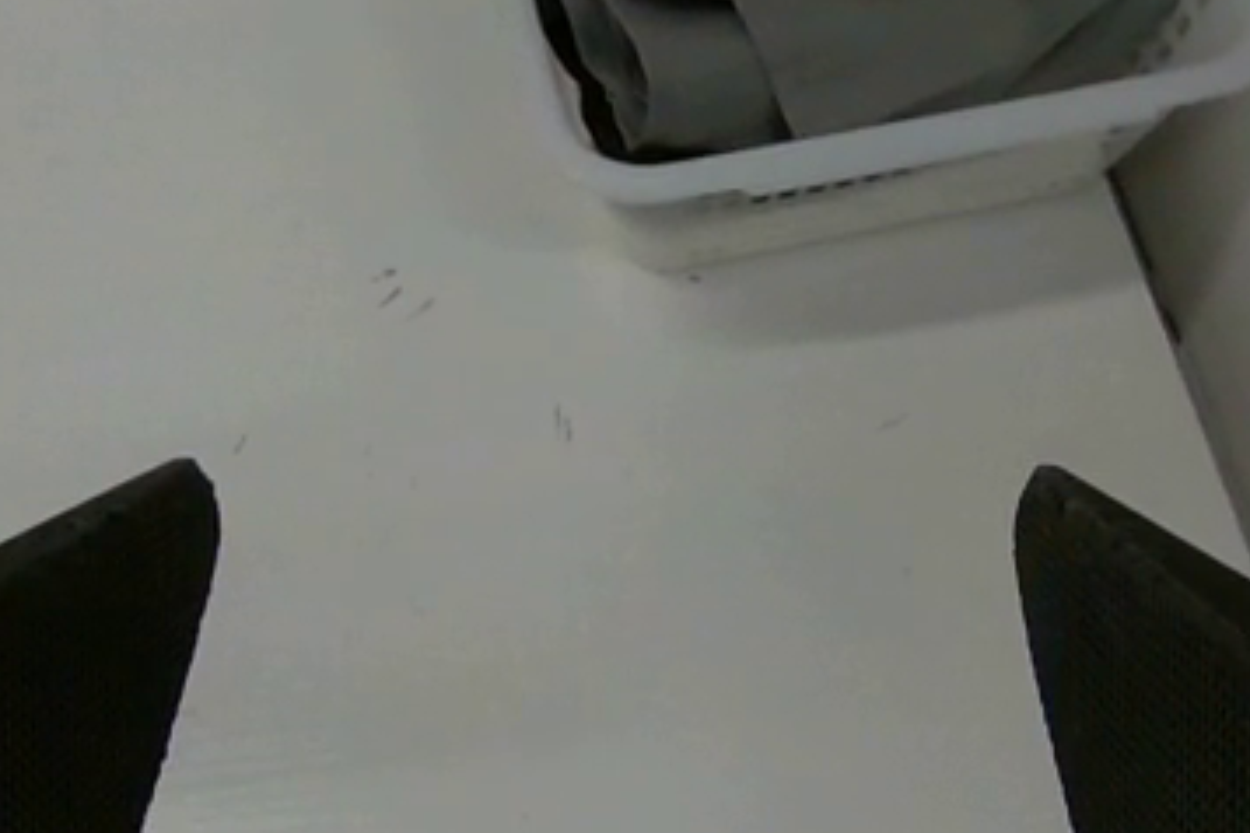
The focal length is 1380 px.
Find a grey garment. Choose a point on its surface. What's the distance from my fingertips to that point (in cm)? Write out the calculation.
Where the fingertips would meet: pixel (610, 496), depth ≈ 14.9 cm
Grey garment: pixel (670, 50), depth ≈ 42.7 cm
Ahead = object depth − fingertip depth = 42.7 − 14.9 = 27.8 cm
Right of the fingertips ≈ 0.8 cm
Down from the fingertips ≈ -10.2 cm
Straight-line distance = √(ahead² + right² + down²) = √(27.8² + 0.8² + (-10.2)²) = 29.6 cm
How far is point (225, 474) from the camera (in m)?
0.491
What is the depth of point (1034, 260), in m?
0.543
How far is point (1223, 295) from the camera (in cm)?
54.9
